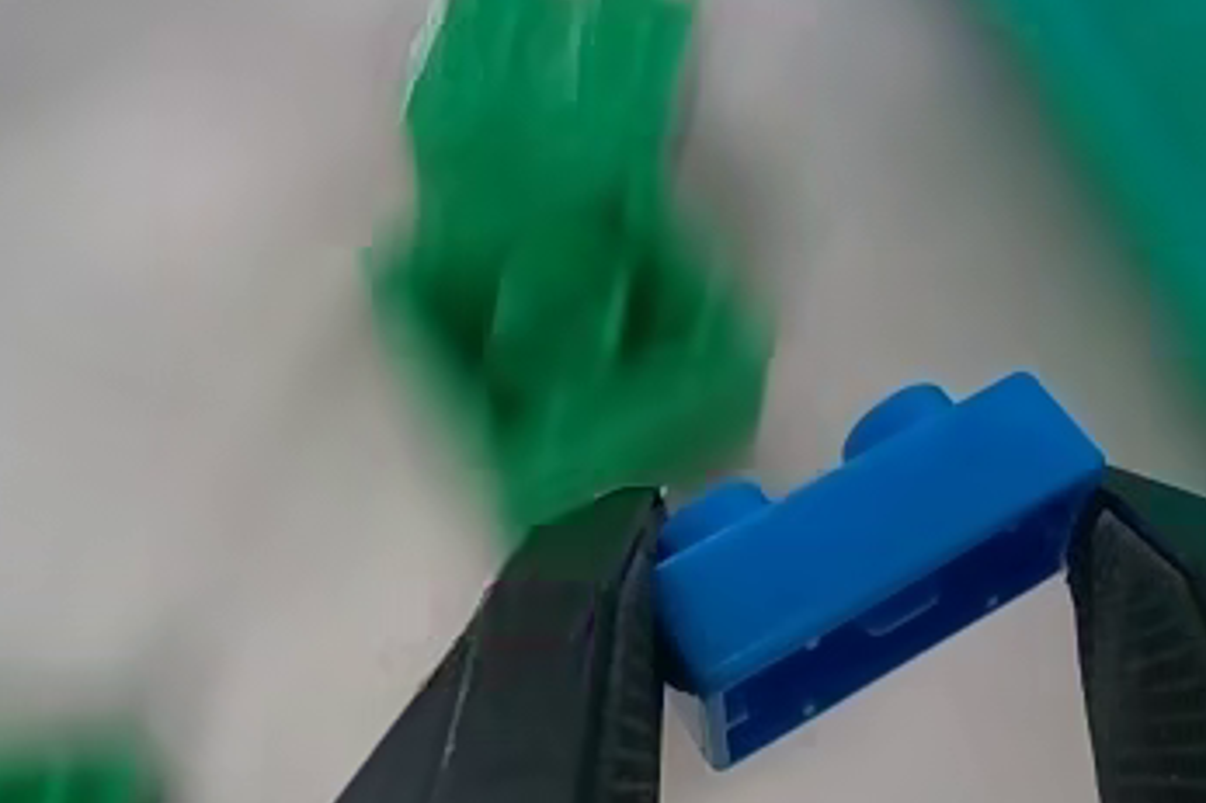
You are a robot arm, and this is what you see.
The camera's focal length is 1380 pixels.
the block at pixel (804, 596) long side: 31 millimeters.
